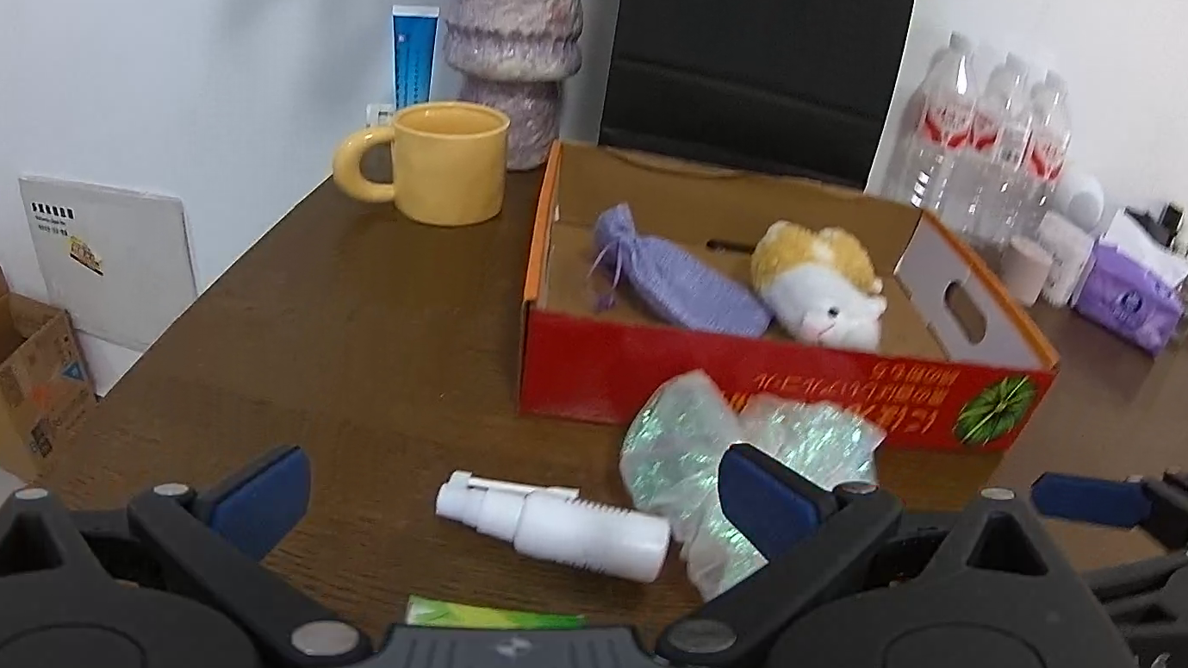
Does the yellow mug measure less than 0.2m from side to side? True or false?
true

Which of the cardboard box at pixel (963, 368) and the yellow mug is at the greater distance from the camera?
yellow mug

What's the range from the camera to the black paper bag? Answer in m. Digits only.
0.473

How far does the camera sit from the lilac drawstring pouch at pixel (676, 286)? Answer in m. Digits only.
0.426

